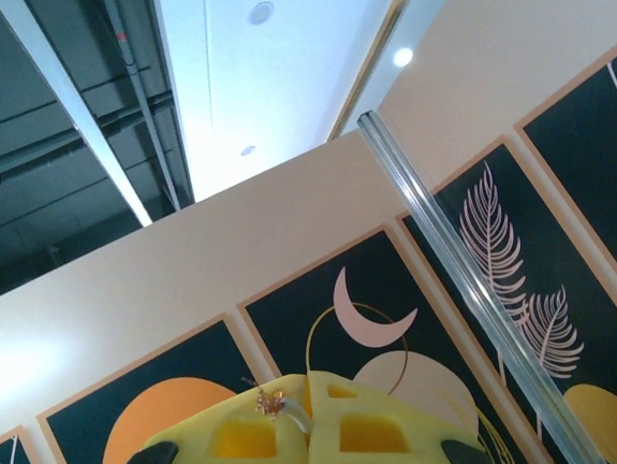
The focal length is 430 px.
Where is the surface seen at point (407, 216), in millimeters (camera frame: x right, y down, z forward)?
(196, -31, 852)

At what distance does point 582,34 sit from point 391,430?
1.813 ft

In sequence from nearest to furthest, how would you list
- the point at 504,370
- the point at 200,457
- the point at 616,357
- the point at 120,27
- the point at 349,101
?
the point at 200,457
the point at 616,357
the point at 504,370
the point at 120,27
the point at 349,101

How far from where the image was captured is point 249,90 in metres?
2.679

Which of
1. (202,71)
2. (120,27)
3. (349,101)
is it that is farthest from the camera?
(349,101)

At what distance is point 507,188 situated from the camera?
0.663 meters

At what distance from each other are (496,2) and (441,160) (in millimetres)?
277

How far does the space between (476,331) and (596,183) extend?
0.377 m

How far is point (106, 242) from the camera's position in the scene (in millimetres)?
4754

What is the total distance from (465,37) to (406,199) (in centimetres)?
32.5

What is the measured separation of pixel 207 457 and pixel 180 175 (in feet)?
15.279

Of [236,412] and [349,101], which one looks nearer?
[236,412]

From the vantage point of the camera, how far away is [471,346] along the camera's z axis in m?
0.803

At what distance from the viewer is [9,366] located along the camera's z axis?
2.092ft

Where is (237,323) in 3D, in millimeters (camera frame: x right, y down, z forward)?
(-123, 159, 730)

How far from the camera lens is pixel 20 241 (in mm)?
4181

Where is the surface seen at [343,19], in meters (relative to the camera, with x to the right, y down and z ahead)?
(0.213, -1.279, 2.576)

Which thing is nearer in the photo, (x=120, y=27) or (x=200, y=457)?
(x=200, y=457)

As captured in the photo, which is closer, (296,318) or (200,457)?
(200,457)

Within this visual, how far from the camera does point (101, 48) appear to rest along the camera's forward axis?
2.838m

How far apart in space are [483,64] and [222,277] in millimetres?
526

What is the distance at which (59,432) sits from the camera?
630 millimetres

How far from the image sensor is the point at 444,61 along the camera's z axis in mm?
656
